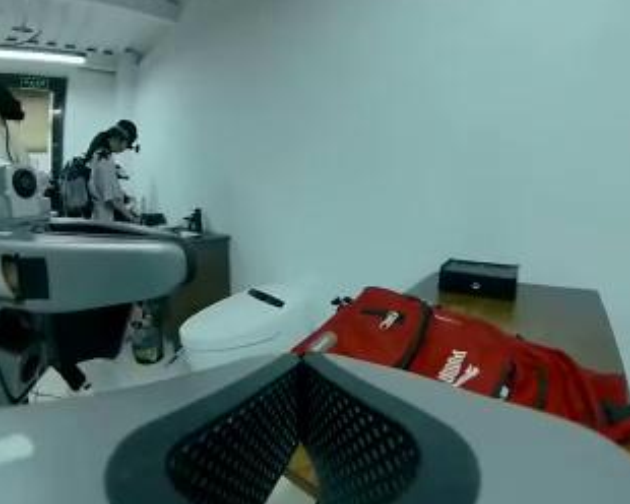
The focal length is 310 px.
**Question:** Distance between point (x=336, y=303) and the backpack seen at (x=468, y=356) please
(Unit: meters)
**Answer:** Approximately 0.30 meters.

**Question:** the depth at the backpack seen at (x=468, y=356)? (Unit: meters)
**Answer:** Roughly 0.41 meters.

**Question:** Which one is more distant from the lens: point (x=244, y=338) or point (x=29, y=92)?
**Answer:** Looks like point (x=29, y=92).

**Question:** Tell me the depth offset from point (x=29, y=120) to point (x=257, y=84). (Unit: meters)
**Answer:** -1.42 meters.

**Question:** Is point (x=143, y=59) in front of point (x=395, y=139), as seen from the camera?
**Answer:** No.

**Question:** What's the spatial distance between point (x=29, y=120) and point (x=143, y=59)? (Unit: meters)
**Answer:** It's about 2.01 meters.

